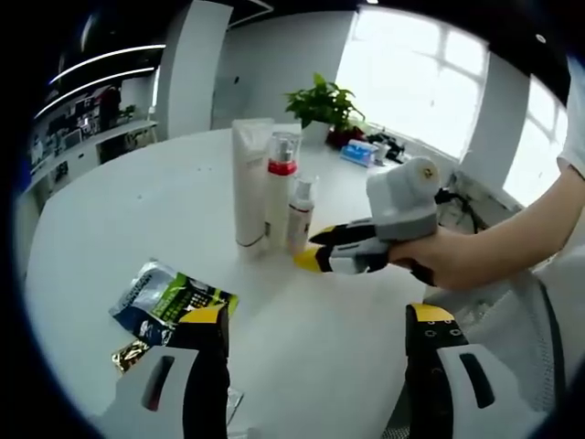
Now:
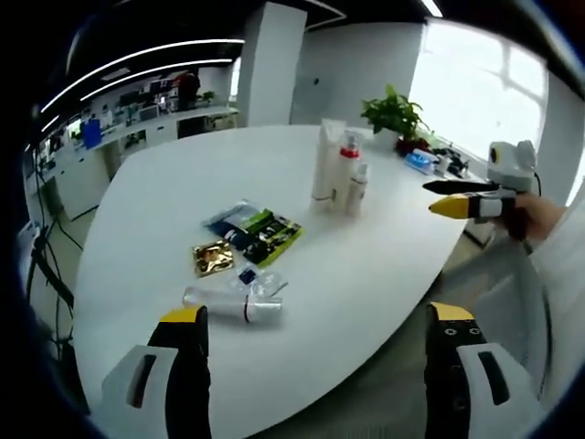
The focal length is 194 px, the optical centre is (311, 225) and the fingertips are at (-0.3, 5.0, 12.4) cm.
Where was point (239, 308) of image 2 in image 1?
out of view
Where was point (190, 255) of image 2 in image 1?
[114, 368]
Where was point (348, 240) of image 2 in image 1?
[297, 293]
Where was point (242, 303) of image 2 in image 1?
out of view
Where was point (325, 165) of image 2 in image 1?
[249, 192]
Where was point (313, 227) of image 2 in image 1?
[248, 288]
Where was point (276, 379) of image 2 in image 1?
out of view
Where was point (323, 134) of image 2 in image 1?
[237, 142]
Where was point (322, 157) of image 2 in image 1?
[241, 181]
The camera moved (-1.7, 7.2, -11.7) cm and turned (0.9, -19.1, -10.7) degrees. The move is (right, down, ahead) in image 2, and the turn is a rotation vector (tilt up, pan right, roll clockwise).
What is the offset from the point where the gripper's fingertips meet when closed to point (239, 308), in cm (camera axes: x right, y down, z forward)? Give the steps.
In image 1: out of view, so can't triangulate
Depth by eye ≈ 18.8 cm
Right of the camera ≈ -7.9 cm
Down from the camera ≈ 9.1 cm
Offset = (right, down, depth) − fingertips = (-7.9, 9.1, 18.8) − (-0.3, 5.0, 12.4) = (-7.6, 4.1, 6.4) cm
Between the fingers? no
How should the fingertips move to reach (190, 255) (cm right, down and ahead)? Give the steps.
In image 1: (114, 368)
Lens distortion: too large to triangulate
Depth by eye ≈ 26.1 cm
Right of the camera ≈ -19.3 cm
Down from the camera ≈ 4.8 cm
Offset = (right, down, depth) − fingertips = (-19.3, 4.8, 26.1) − (-0.3, 5.0, 12.4) = (-19.0, -0.2, 13.7) cm
Between the fingers? no
